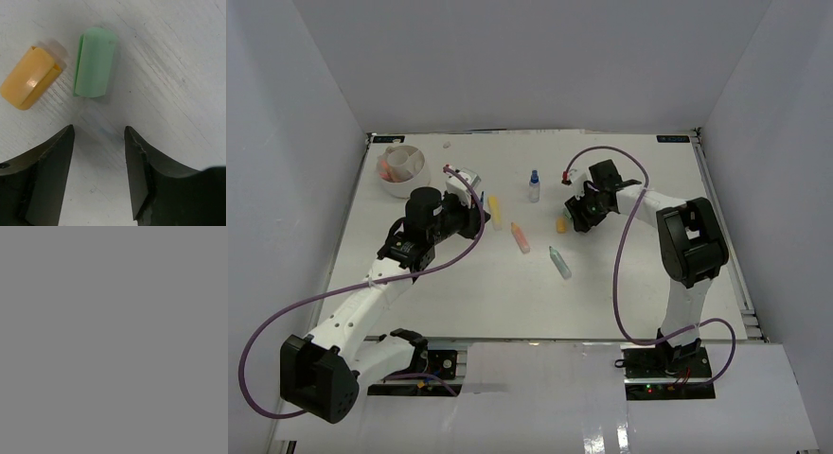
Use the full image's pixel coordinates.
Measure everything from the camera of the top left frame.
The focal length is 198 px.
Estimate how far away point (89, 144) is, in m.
0.155
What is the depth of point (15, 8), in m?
0.123
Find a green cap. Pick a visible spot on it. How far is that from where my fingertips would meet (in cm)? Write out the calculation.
Where the fingertips would meet: at (98, 129), depth ~ 14.9 cm
Green cap: at (94, 62), depth ~ 11.6 cm
Forward = object depth - fingertip depth = 11.6 - 14.9 = -3.3 cm
Right of the fingertips ~ -0.1 cm
Down from the fingertips ~ -4.3 cm
Straight-line distance = sqrt(forward**2 + right**2 + down**2) = sqrt((-3.3)**2 + (-0.1)**2 + (-4.3)**2) = 5.4 cm
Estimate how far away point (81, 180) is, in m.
0.167
